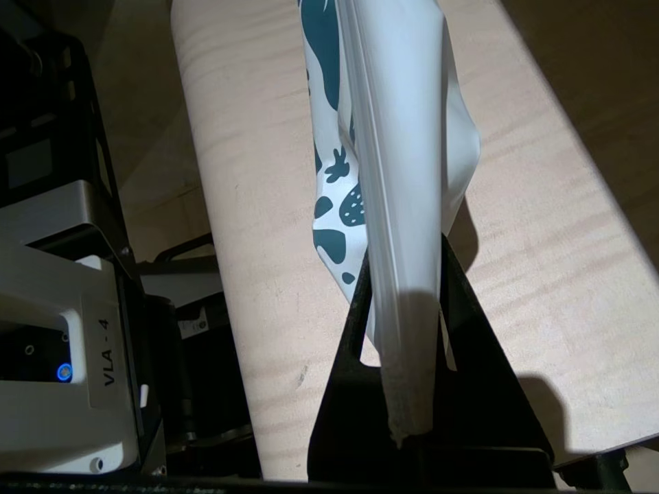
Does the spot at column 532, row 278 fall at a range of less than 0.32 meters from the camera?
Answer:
Yep.
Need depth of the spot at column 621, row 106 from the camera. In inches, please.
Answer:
Approximately 8.5 inches.
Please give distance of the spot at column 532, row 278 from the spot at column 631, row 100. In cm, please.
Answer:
approx 10.9 centimeters
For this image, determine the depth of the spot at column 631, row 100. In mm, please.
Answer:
Around 215 millimeters.
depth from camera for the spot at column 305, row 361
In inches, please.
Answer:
It's roughly 8.8 inches from the lens.
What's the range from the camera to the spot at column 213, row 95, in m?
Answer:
Roughly 0.294 meters.
